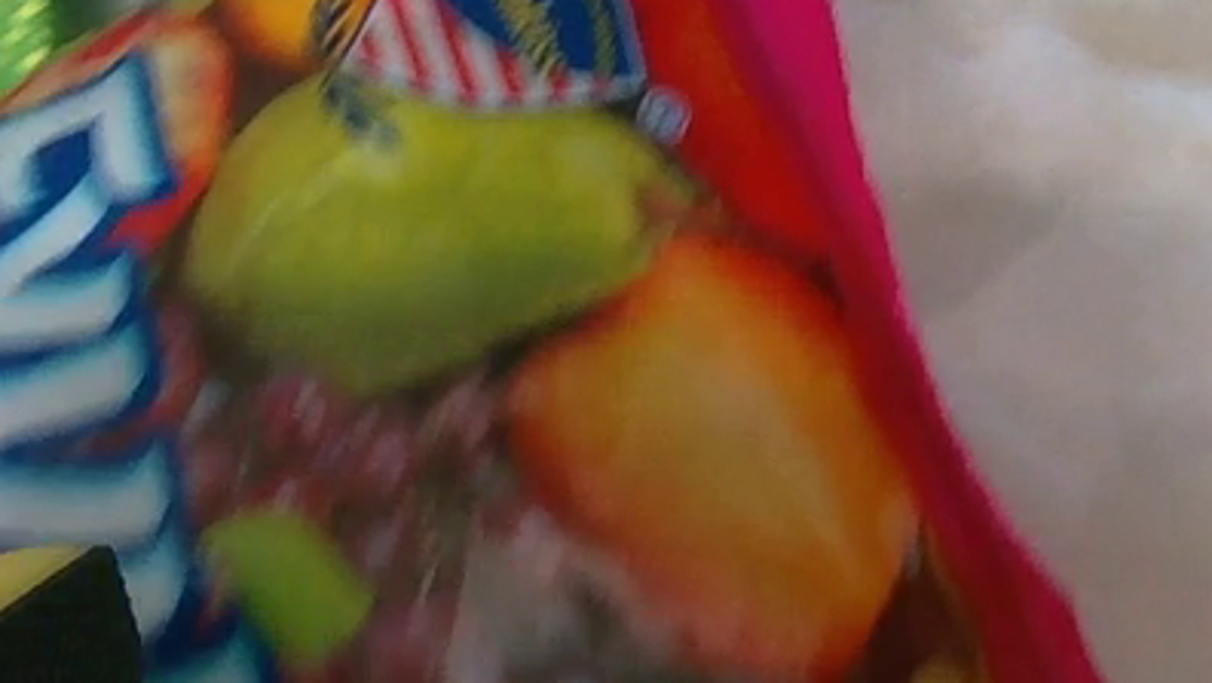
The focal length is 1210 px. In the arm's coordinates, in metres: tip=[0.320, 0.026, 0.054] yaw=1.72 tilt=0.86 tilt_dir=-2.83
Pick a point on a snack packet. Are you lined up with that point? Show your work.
Snack packet: pixel (454, 445)
Where the gripper would land if lowered vertically: (718, 618)
Gap right in the picture ≈ -0.022 m
Gap up in the picture ≈ 0.013 m
Picture right, in the arm's axes = (cos(yaw), sin(yaw)) = (cos(1.72), sin(1.72)) = (-0.149, 0.989)
Picture up, in the arm's axes = (-sin(yaw), cos(yaw)) = (-0.989, -0.149)
Move = gap right × picture right + gap up × picture up = -0.022 × (-0.149, 0.989) + 0.013 × (-0.989, -0.149) = (-0.010, -0.024) m
Goal = tip + move = (0.320, 0.026) + (-0.010, -0.024) = (0.310, 0.002) m
Distance to move = √((-0.010)² + (-0.024)²) = 0.026 m
Lined up (within 0.02 m)? 0.026 ≥ 0.02, so no
